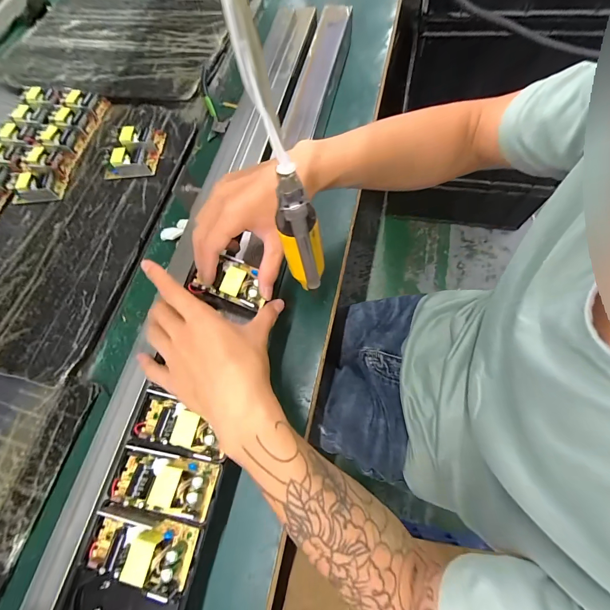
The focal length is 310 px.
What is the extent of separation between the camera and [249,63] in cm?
14.5

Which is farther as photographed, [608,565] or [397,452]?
[397,452]

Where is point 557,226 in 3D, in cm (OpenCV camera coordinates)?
(20.9, -6.5, 25.3)

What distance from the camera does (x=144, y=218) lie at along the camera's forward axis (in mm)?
455

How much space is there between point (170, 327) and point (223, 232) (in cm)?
9.6

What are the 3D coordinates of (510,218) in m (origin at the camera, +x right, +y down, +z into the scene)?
(0.804, -0.338, 1.196)

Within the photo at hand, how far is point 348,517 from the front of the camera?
9.25 inches

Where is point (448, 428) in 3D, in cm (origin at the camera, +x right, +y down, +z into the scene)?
(17.8, 15.2, 37.9)

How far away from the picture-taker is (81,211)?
47.3 centimetres

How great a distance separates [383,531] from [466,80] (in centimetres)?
92.8

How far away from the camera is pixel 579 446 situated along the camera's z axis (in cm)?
17.6

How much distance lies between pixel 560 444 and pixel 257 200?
0.917 ft

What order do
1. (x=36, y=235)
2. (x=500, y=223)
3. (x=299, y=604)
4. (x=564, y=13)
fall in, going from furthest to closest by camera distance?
(x=500, y=223), (x=564, y=13), (x=36, y=235), (x=299, y=604)

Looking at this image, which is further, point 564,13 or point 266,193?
point 564,13

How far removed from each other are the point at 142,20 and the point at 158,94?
25.5 cm

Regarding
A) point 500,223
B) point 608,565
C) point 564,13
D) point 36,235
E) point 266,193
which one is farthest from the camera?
point 500,223

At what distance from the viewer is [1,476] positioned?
342 millimetres

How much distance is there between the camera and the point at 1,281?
1.434 ft

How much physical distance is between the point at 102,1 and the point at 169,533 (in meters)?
1.029

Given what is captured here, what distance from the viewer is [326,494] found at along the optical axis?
233 mm

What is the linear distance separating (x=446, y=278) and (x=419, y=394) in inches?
34.30

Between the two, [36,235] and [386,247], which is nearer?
[36,235]

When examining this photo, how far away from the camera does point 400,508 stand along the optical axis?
0.934m
